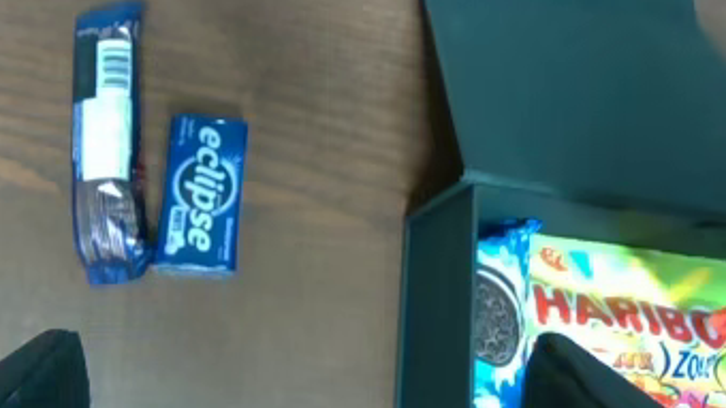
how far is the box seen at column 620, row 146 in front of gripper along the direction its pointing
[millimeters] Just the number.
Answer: 229
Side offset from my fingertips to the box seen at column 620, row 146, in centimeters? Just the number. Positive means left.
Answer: -15.8
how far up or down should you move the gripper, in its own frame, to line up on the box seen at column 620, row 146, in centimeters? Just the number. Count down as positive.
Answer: 8.8
